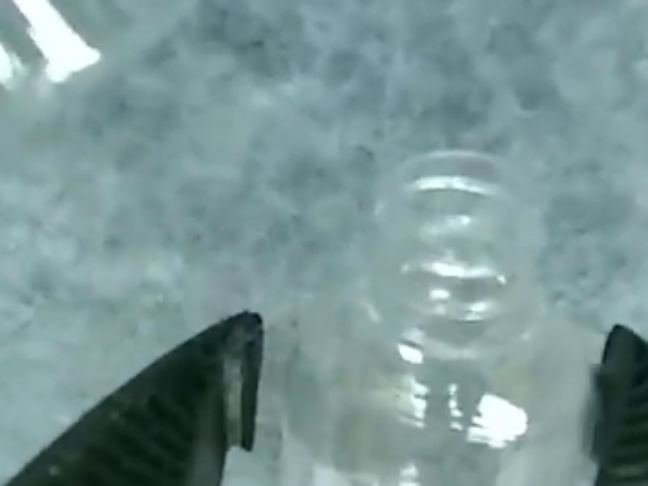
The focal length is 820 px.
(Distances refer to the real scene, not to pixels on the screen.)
Between point (64,192) and point (119,207), the distance is 0.009 m.
Between point (44,404) and point (260,123), the distance is 0.071 m.
Between point (541,185) and point (59,234), the distance is 0.074 m.
The range from the camera to point (59,234) is 0.131 m.
Depth comparison of point (196,143) and point (44,404): the farther is point (44,404).
